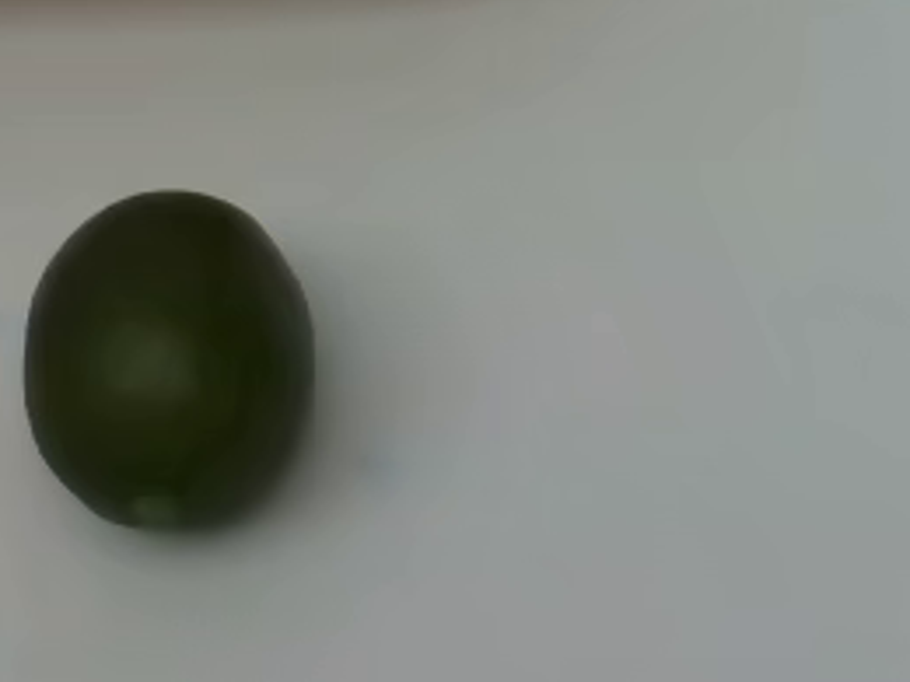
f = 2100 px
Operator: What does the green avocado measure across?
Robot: 0.057 metres.
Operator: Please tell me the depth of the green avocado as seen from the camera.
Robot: 0.410 metres.
